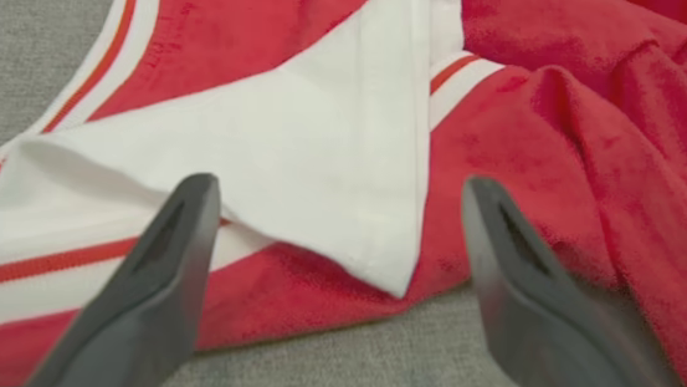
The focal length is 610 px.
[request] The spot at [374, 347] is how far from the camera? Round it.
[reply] 6 in.
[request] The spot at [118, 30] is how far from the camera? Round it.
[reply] 8 in.
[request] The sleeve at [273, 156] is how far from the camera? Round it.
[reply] 6 in.
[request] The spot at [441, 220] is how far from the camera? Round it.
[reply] 6 in.
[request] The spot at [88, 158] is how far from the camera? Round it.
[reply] 5 in.
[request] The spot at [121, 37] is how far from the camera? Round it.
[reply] 8 in.
